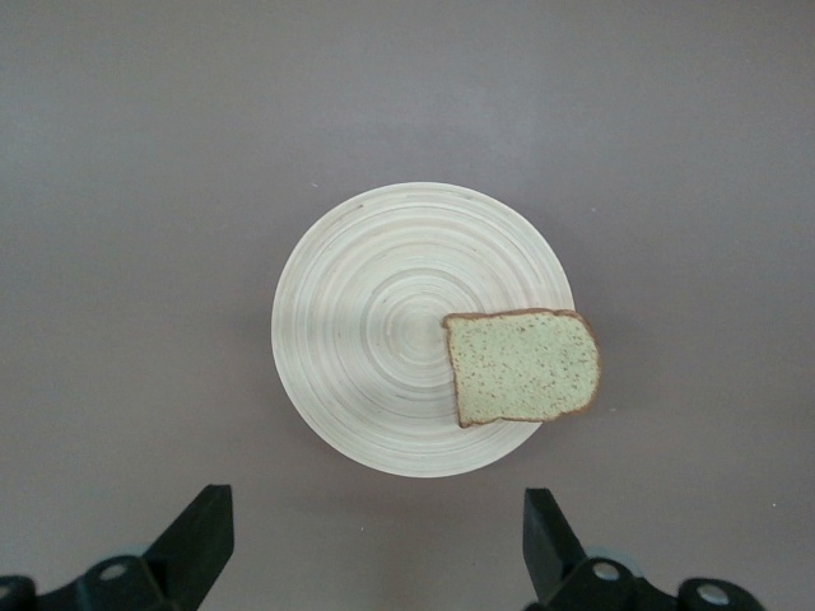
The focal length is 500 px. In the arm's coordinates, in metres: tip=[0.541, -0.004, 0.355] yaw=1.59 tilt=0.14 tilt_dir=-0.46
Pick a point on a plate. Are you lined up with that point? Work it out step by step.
Plate: pixel (411, 253)
Spot straight below the gripper: (422, 299)
Offset right in the picture ~ -0.010 m
Offset up in the picture ~ 0.048 m
Picture right, in the arm's axes = (cos(yaw), sin(yaw)) = (cos(1.59), sin(1.59)) = (-0.019, 1.000)
Picture up, in the arm's axes = (-sin(yaw), cos(yaw)) = (-1.000, -0.019)
Move = offset right * picture right + offset up * picture up = -0.010 * (-0.019, 1.000) + 0.048 * (-1.000, -0.019) = (-0.048, -0.011) m
Target = tip + move = (0.541, -0.004) + (-0.048, -0.011) = (0.493, -0.015) m
Distance to move = sqrt((-0.048)**2 + (-0.011)**2) = 0.049 m
Lined up (within 0.02 m)? 0.049 >= 0.02, so no
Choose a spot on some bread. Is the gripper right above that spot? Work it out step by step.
Bread: pixel (525, 363)
Spot straight below the gripper: (422, 299)
Offset right in the picture ~ 0.099 m
Offset up in the picture ~ -0.056 m
Picture right, in the arm's axes = (cos(yaw), sin(yaw)) = (cos(1.59), sin(1.59)) = (-0.019, 1.000)
Picture up, in the arm's axes = (-sin(yaw), cos(yaw)) = (-1.000, -0.019)
Move = offset right * picture right + offset up * picture up = 0.099 * (-0.019, 1.000) + (-0.056) * (-1.000, -0.019) = (0.054, 0.100) m
Target = tip + move = (0.541, -0.004) + (0.054, 0.100) = (0.595, 0.096) m
Distance to move = sqrt(0.054**2 + 0.100**2) = 0.114 m
Lined up (within 0.02 m)? 0.114 >= 0.02, so no
